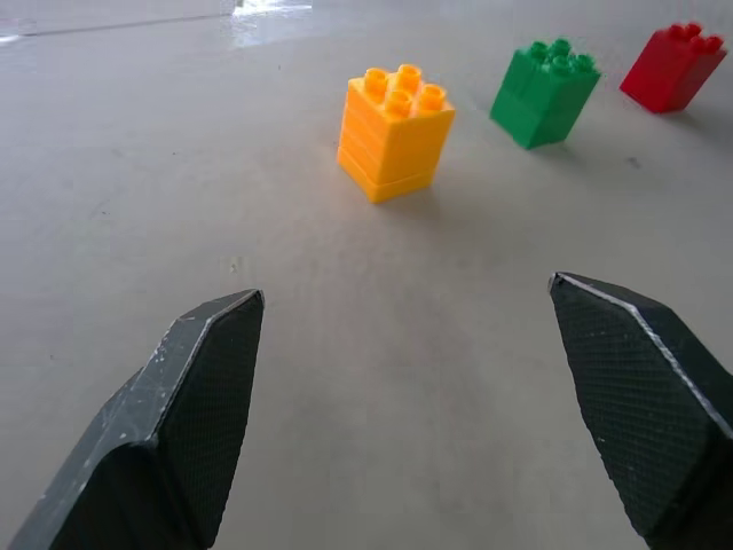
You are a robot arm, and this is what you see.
(1) Where along the depth axis is the spot at 230,423, counting from the camera in centimeters? Round it.
Solution: The depth is 8 cm.
(2) Where along the depth axis is the spot at 85,390, counting from the camera in centimeters? Round it.
Solution: The depth is 12 cm.
(3) Where along the depth axis is the spot at 201,256, counting from the camera in centimeters? Round it.
Solution: The depth is 15 cm.
(4) Where along the depth axis is the spot at 309,238, counting from the camera in centimeters? Round it.
Solution: The depth is 16 cm.
(5) Where along the depth axis is the spot at 660,517, counting from the camera in centimeters? Round it.
Solution: The depth is 7 cm.
(6) Where along the depth axis is the spot at 174,131, counting from the camera in centimeters? Round it.
Solution: The depth is 19 cm.
(7) Find the depth of the spot at 24,291. Use centimeters. Round it.
Solution: 13 cm from the camera.
